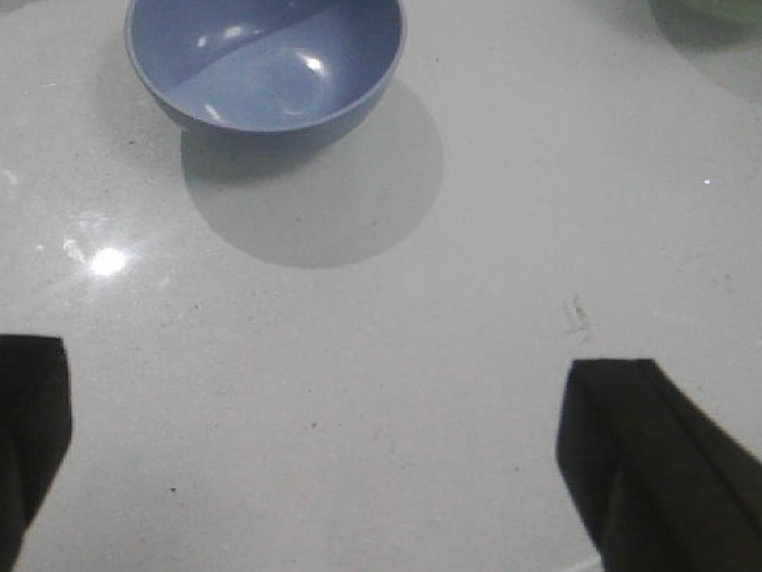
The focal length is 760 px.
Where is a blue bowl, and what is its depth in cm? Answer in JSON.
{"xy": [264, 31], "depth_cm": 42.8}
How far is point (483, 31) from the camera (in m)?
0.442
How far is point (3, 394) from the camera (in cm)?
9.0
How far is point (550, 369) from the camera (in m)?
0.339
